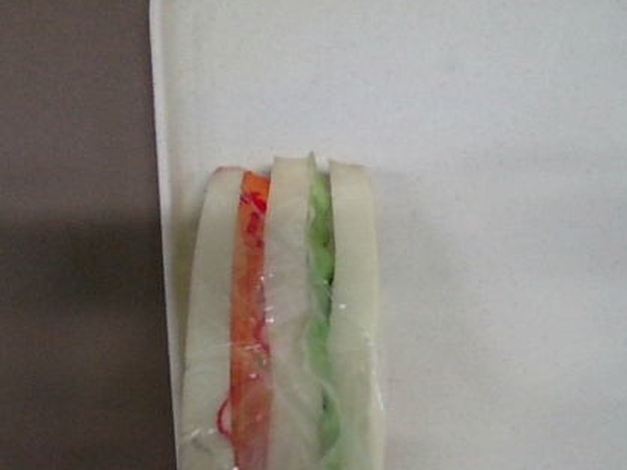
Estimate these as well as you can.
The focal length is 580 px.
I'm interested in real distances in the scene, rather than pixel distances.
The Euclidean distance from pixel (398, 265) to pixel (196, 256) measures 7.9cm.
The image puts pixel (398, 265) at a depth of 20.1cm.
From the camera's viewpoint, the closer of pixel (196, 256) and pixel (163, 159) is pixel (196, 256).
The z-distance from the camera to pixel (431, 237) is 20.0cm.
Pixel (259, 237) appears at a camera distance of 14.5cm.
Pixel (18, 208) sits 20.0cm from the camera.
